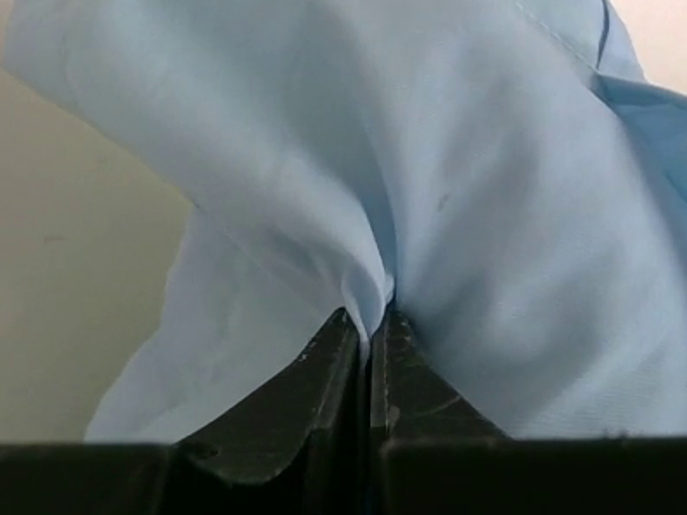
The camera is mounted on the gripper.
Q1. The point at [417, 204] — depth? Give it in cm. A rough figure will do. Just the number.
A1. 15

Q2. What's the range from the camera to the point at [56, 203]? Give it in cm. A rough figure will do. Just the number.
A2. 26

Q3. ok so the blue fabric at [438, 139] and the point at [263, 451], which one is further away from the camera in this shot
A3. blue fabric at [438, 139]

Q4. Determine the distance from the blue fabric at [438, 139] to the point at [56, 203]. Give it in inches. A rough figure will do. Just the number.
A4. 6

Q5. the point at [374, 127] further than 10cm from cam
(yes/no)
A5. Yes.

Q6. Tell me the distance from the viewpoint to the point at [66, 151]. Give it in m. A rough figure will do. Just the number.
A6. 0.26

